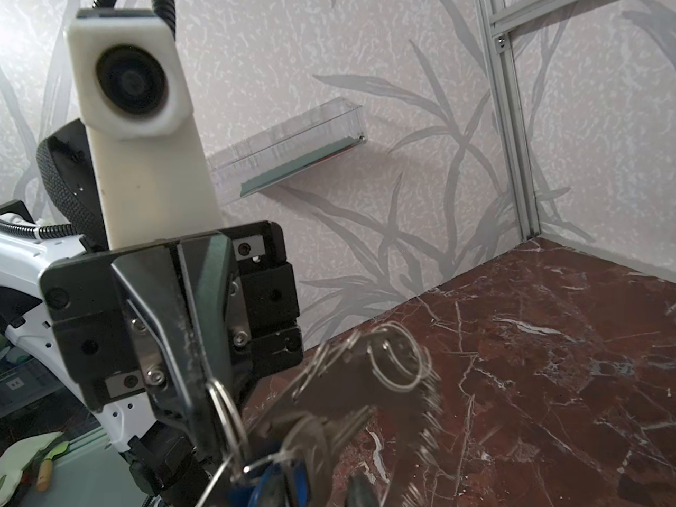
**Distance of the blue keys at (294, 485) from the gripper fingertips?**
5 mm.

